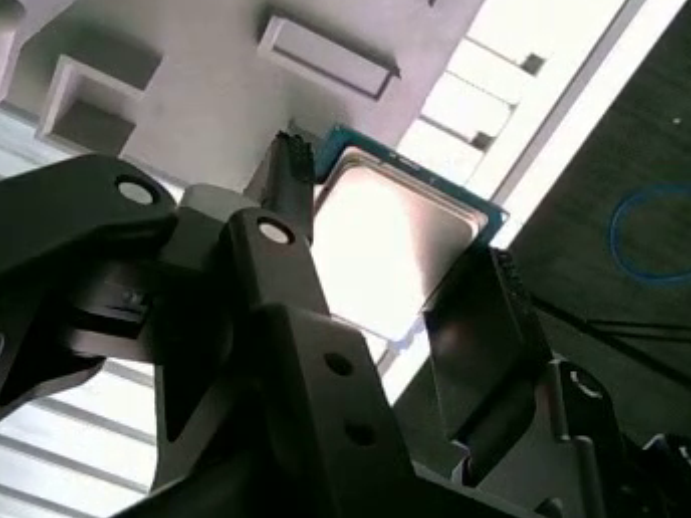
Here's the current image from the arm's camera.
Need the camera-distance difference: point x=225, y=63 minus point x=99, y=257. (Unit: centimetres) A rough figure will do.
23 cm.
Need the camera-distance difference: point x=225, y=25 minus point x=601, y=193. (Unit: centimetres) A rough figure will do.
-100 cm.
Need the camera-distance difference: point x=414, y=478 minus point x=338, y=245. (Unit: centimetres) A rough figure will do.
-7 cm.
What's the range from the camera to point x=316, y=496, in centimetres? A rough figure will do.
7 cm.
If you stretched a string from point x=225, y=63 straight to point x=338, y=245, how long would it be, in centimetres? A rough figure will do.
21 cm.
